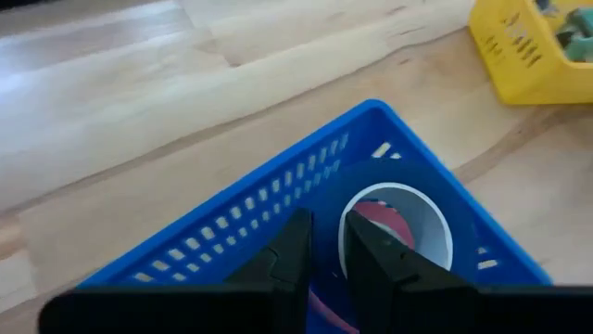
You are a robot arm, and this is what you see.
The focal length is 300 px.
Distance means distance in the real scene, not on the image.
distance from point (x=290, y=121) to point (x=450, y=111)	15cm
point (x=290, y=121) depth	23cm
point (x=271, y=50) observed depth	26cm
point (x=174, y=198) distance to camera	19cm
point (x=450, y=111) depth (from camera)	26cm
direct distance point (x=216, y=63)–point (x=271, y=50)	5cm
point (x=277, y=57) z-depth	25cm
